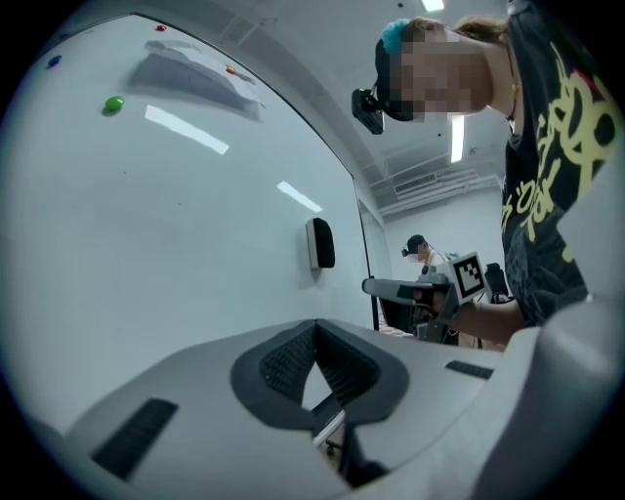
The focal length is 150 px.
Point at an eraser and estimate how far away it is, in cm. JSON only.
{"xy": [320, 243], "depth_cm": 29.7}
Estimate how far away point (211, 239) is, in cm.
16.3
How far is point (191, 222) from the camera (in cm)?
14.7
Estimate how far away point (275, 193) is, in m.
0.273
